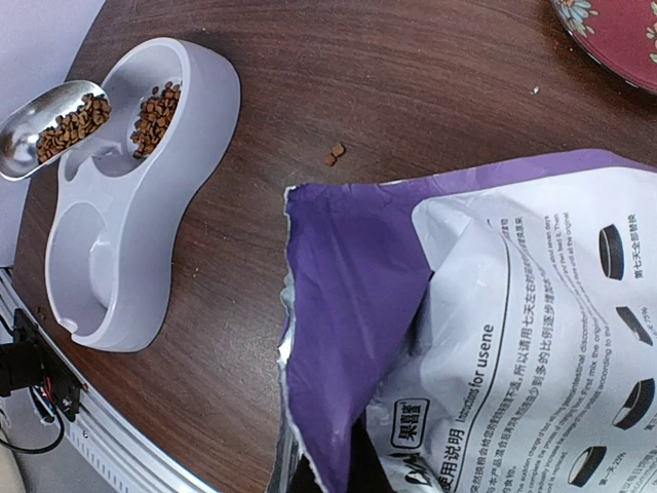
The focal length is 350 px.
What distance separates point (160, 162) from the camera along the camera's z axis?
233 mm

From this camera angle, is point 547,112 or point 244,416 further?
point 244,416

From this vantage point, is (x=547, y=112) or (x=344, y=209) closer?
(x=344, y=209)

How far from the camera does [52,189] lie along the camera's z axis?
1.173ft

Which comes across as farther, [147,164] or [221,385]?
[221,385]

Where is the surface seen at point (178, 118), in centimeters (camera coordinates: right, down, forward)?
(-11.3, -9.1, 22.5)

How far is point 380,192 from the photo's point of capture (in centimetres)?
12.5

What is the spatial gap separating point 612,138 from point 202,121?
30.3cm

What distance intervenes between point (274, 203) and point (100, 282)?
22.0 centimetres

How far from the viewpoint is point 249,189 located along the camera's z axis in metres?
0.26

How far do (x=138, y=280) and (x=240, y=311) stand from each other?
9.0cm

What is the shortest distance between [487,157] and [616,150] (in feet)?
0.34

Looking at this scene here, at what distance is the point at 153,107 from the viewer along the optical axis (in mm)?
282

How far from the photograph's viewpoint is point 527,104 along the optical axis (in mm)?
204

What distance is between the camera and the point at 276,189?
254mm

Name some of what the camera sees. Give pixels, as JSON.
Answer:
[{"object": "patterned red plate", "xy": [615, 31]}]

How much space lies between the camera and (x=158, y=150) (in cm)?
22.8

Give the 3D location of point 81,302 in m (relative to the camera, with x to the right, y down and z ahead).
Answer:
(-0.260, 0.060, 0.291)
